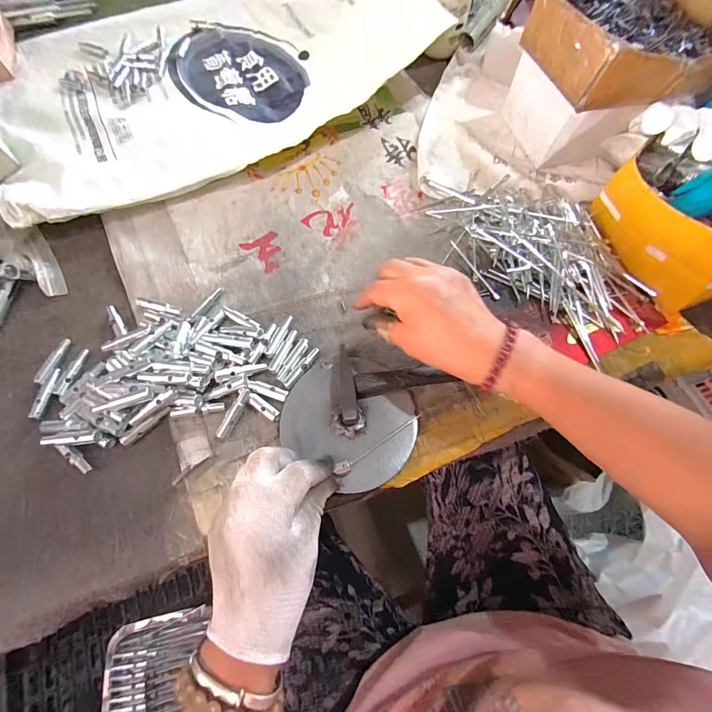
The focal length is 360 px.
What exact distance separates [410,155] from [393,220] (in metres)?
0.123

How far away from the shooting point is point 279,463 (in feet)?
0.948

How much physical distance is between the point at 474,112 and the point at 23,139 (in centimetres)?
63.3

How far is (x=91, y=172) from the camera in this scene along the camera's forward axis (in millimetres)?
470

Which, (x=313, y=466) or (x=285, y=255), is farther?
(x=285, y=255)

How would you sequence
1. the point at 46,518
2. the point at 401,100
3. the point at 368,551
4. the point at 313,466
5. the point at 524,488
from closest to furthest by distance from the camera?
the point at 313,466 → the point at 46,518 → the point at 524,488 → the point at 401,100 → the point at 368,551

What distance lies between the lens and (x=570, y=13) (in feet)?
1.220

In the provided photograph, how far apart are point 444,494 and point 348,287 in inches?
12.24

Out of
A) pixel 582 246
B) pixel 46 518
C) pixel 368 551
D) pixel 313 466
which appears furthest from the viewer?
pixel 368 551

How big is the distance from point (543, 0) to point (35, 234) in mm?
650

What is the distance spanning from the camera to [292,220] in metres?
0.456

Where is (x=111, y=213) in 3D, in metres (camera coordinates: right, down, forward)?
(-0.305, -0.178, 0.454)

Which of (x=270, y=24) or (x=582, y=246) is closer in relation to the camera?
(x=582, y=246)

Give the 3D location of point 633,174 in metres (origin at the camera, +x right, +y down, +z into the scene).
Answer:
(0.280, -0.183, 0.367)

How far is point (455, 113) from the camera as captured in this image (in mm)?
536

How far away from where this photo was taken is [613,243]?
417 mm

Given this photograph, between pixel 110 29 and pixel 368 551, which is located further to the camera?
pixel 368 551

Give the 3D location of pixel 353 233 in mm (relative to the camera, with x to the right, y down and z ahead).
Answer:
(-3, -152, 450)

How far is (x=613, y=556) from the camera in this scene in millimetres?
595

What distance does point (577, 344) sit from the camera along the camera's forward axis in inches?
15.00

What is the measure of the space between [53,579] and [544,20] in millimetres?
735

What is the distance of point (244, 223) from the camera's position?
1.489 ft

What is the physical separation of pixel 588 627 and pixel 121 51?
1.024m
